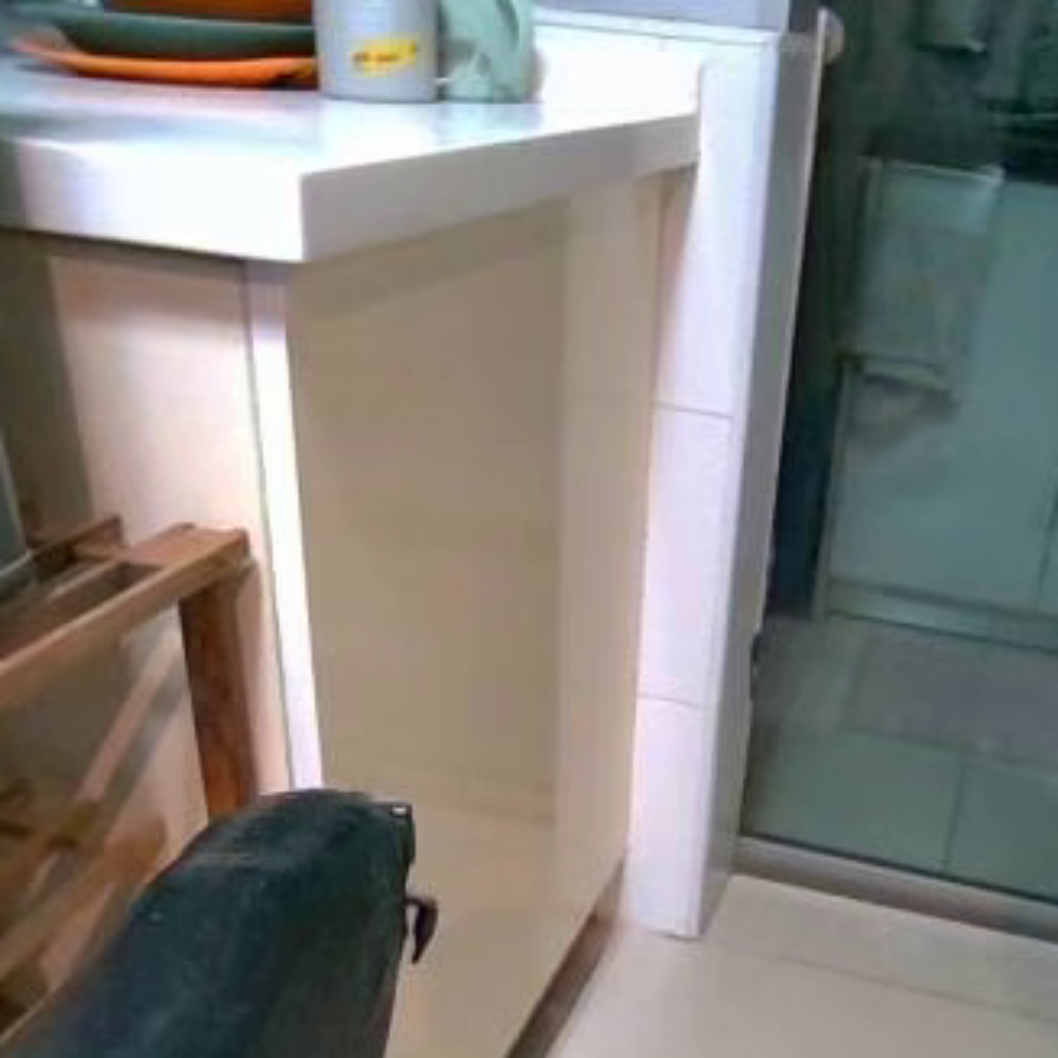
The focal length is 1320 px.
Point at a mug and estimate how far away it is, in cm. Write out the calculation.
Location: (485, 14)
Edges: (442, 38), (533, 38)
Apparent size = 533 - 442 = 91 px
True size ≈ 6.5 cm
Depth = focal length * true size / apparent size = 1320 * 6.5 / 91 = 94.3 cm
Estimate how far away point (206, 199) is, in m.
0.532
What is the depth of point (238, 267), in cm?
55.4
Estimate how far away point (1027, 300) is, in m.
1.151
